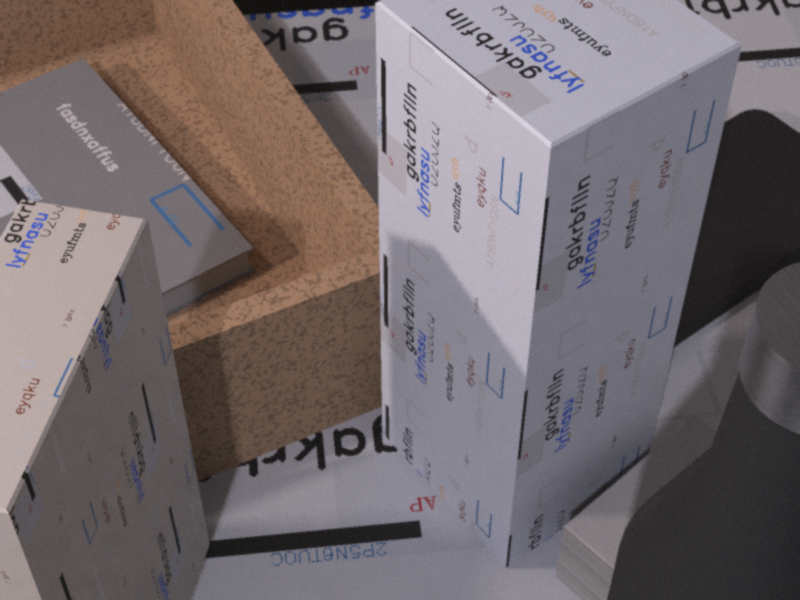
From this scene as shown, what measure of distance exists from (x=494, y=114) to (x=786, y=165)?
0.293 meters

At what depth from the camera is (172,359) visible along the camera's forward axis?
0.416m

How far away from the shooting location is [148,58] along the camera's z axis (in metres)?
0.667

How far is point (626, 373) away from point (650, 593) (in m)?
0.142

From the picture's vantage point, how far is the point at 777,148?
2.029ft

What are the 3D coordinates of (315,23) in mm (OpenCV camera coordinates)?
(-41, -135, 690)

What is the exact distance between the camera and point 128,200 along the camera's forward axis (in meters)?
0.584

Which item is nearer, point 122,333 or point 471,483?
point 122,333

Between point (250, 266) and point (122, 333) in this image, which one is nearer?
point (122, 333)

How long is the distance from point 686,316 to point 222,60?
216 millimetres

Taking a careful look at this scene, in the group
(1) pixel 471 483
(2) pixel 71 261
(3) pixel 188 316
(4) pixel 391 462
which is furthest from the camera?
(3) pixel 188 316

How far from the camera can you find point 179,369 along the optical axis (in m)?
0.465

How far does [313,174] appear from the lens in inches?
20.60

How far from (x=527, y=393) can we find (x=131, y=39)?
1.131 feet

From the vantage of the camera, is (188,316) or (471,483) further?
(188,316)

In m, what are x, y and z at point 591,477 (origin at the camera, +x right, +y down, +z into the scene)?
(0.066, 0.061, 0.486)

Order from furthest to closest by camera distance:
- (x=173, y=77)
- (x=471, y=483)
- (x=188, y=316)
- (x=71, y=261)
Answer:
(x=173, y=77) → (x=188, y=316) → (x=471, y=483) → (x=71, y=261)

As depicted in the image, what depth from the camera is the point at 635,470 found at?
18.76 inches

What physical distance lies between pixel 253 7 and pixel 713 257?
142.3 cm

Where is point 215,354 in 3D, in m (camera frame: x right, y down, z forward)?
(-0.061, 0.018, 0.468)

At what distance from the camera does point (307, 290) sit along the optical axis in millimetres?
474

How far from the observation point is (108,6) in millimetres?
660

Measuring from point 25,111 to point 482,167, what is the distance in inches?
12.33
